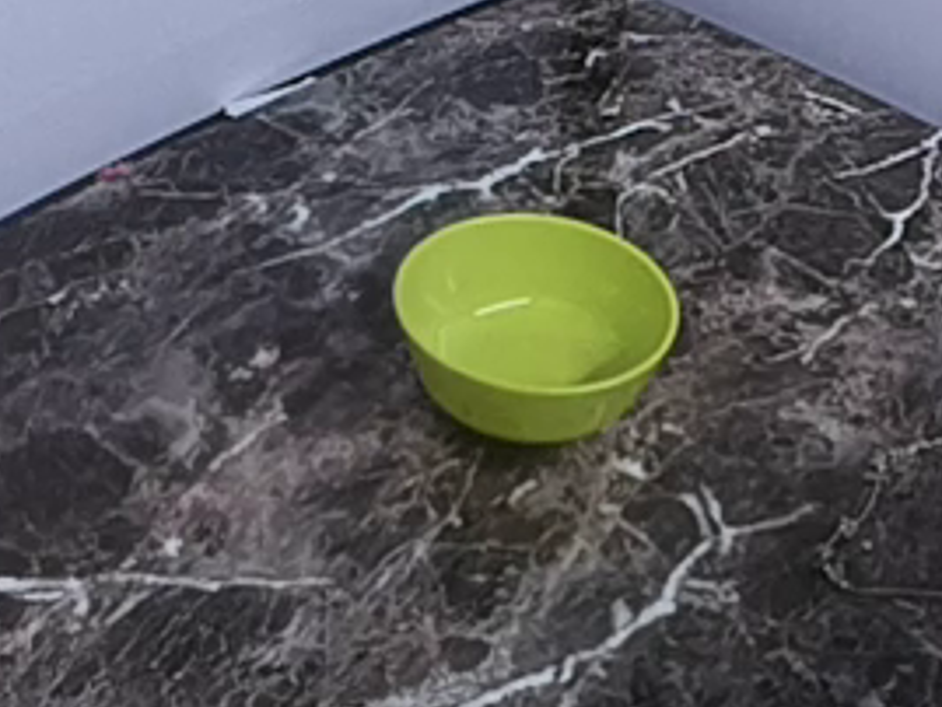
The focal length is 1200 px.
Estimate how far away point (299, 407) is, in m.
0.484
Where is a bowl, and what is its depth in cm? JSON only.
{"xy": [534, 316], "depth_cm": 52.0}
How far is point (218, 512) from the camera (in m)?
0.439
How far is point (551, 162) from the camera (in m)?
0.644
